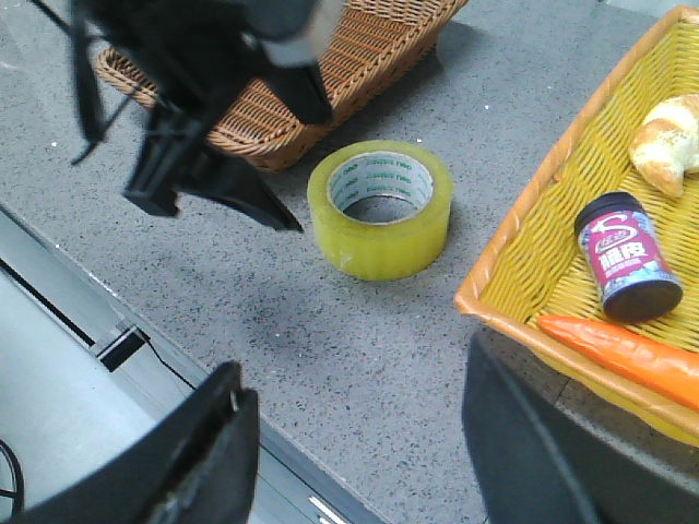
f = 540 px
Operator: If the carrot drifted to the left in the image, would it gain clearance from the tape?
[a] yes
[b] no
Robot: [b]
Operator: With sorted(objs, key=lambda o: o.x), would the carrot appear before or after a detection at the image's centre column?
[a] after
[b] before
Robot: [a]
